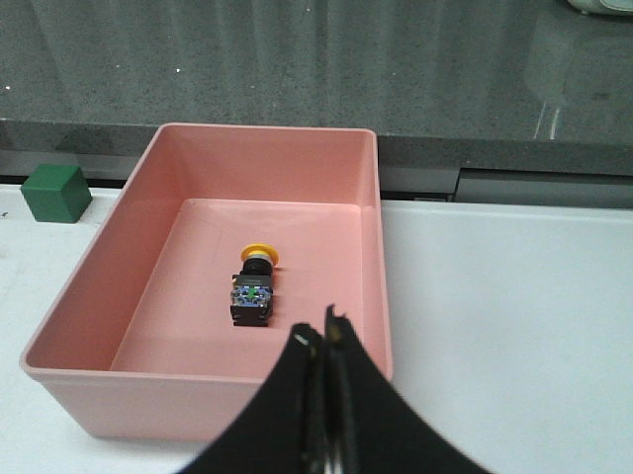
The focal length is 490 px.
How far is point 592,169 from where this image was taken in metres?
0.556

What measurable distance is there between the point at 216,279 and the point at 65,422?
0.584 feet

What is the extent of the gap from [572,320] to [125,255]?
42.5 cm

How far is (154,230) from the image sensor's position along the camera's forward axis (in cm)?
51.4

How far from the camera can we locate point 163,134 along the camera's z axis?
539mm

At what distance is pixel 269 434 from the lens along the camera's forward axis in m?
0.071

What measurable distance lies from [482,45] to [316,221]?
1.354ft

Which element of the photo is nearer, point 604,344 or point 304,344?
point 304,344

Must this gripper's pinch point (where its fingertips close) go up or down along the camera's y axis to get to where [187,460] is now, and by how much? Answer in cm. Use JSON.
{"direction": "down", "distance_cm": 14.4}

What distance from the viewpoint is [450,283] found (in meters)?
0.504

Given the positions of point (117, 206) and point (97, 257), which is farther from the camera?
point (117, 206)

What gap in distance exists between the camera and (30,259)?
1.733ft

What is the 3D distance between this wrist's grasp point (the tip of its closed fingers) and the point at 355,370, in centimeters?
2.9

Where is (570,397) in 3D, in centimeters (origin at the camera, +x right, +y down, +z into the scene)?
(21.4, 14.3, 40.9)

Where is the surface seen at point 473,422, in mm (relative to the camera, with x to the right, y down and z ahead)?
(128, 157, 392)

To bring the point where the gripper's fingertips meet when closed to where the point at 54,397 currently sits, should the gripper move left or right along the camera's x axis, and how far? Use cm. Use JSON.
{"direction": "left", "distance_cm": 17.8}

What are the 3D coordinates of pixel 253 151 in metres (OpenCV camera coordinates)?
(-0.068, -0.084, 0.554)

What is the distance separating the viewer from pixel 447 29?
808 mm

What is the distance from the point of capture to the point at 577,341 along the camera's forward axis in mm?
451

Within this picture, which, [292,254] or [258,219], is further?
[258,219]

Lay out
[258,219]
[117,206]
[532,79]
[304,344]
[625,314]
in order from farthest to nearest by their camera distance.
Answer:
[532,79] → [258,219] → [625,314] → [117,206] → [304,344]

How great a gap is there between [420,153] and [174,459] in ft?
1.295

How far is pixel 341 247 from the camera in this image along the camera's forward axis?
21.26 inches

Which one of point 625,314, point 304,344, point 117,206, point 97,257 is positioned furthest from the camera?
point 625,314

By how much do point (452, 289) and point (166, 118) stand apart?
375 millimetres

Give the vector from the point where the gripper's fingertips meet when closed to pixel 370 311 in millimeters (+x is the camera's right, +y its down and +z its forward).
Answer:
(46, 42, 303)

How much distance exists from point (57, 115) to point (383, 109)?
38.6cm
